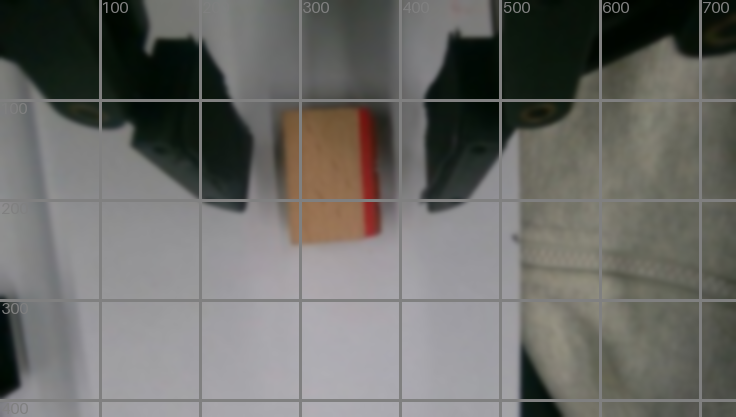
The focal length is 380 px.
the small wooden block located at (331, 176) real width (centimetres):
2.5
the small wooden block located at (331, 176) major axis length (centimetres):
3.5
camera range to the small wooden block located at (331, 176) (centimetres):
10.0
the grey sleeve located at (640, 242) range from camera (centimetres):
14.7
